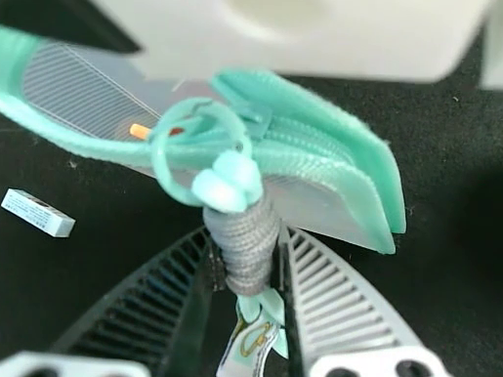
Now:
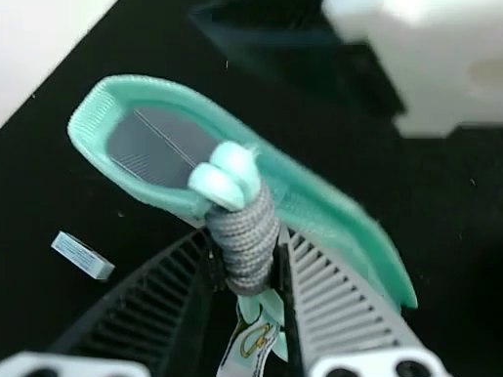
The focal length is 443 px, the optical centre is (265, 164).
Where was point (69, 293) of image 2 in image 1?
[29, 253]
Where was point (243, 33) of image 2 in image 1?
moved
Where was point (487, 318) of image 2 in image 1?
[472, 245]
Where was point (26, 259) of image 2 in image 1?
out of view
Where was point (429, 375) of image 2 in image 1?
on the gripper
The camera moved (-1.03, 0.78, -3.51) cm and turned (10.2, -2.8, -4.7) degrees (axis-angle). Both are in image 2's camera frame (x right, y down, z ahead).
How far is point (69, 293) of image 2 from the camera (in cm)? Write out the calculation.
In image 1: (29, 253)
Lens distortion: small
With the camera's turn undone = (29, 253) rotated by (-10.2, 2.8, 4.7) degrees = (36, 316)
Disparity in x = 36 - 69 = -33 px
Pixels from centre = 36 - 265 = -229 px
Depth = (focal length * move right - pixels from centre * move ahead) / disparity = (443 * (-1.03) - (-229) * (-3.51)) / (-33) = (-456.29 - 803.79) / (-33) = -1260.08 / (-33) = 38.2 cm
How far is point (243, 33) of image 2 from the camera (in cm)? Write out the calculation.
In image 1: it moved, so can't triangulate
Depth: about 10.1 cm
